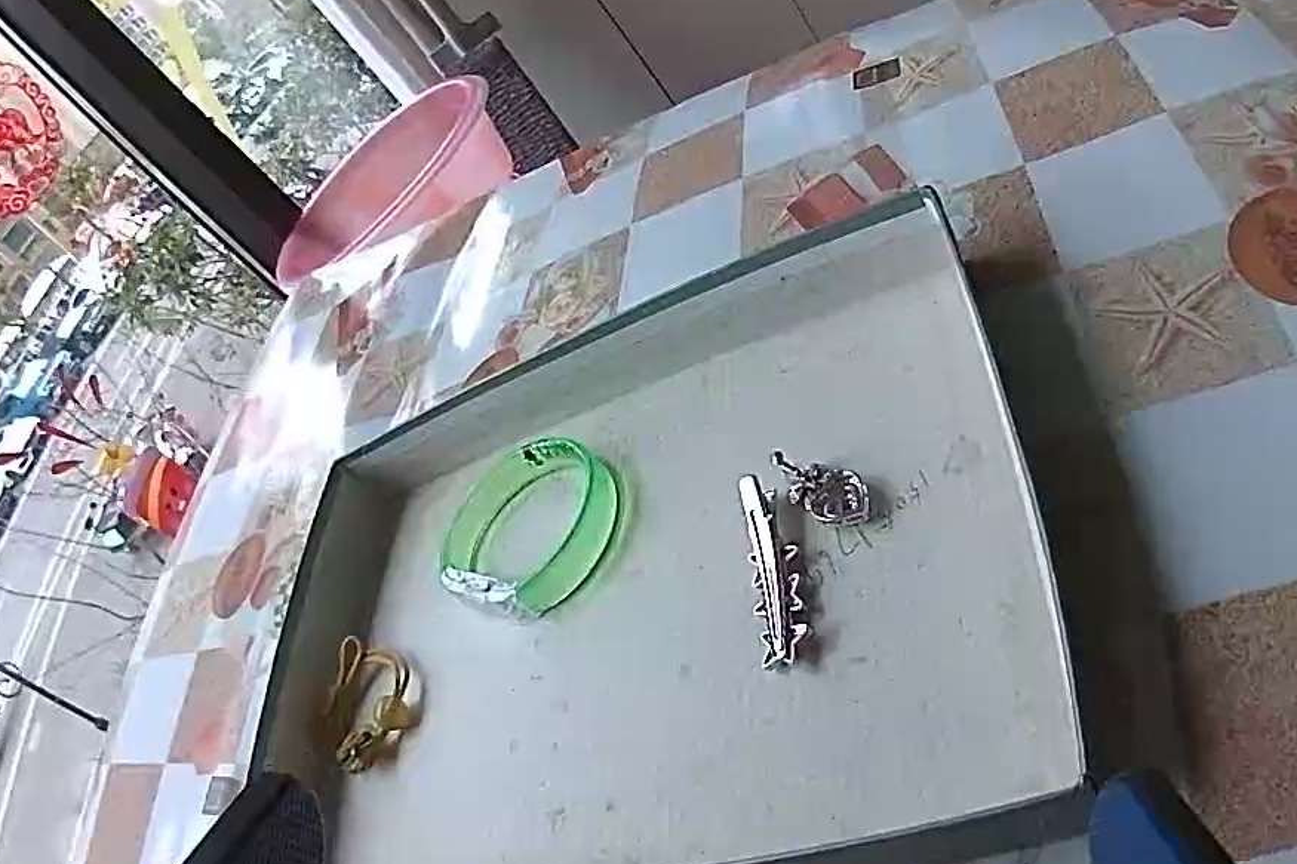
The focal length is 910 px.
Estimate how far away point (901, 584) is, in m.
0.254
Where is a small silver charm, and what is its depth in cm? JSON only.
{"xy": [830, 495], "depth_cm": 27.9}
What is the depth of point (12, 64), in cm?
86.7
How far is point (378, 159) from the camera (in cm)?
125.3
